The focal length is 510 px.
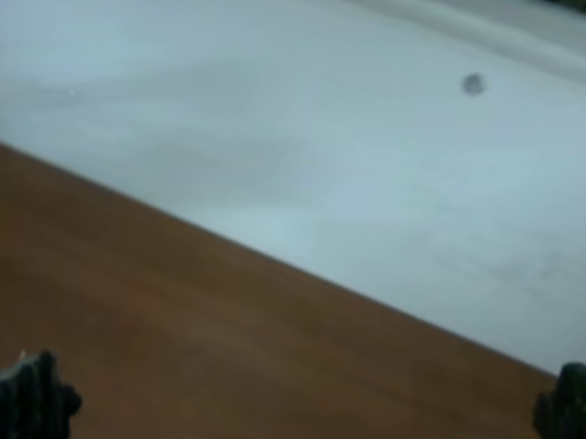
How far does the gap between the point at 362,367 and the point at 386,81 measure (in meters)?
0.335

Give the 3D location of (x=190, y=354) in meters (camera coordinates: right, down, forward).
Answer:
(-0.114, 0.150, 0.583)

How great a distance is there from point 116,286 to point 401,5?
450mm

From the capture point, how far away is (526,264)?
20.80 inches

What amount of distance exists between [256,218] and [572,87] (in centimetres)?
38.1

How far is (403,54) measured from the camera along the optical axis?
0.420 m

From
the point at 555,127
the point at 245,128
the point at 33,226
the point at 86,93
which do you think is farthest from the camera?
the point at 33,226

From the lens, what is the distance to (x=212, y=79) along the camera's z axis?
515mm

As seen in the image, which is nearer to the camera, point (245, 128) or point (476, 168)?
point (476, 168)

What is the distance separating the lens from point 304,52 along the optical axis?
0.455 m

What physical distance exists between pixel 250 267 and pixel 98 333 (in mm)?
194

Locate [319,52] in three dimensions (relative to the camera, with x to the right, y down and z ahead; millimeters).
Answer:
(24, -148, 449)

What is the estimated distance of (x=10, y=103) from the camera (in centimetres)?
66.9

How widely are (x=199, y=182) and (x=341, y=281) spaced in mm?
220

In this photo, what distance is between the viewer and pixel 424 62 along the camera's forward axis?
0.419 m

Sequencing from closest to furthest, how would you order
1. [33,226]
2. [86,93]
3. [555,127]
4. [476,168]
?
[555,127]
[476,168]
[86,93]
[33,226]

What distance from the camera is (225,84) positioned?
20.22 inches

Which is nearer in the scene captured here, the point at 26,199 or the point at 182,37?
the point at 182,37

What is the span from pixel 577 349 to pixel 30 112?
0.733 meters

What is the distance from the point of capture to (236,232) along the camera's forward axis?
679mm

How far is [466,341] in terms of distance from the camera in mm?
648

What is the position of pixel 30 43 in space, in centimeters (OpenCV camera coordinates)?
(-29.6, -20.0, 57.9)

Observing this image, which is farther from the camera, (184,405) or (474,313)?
(474,313)
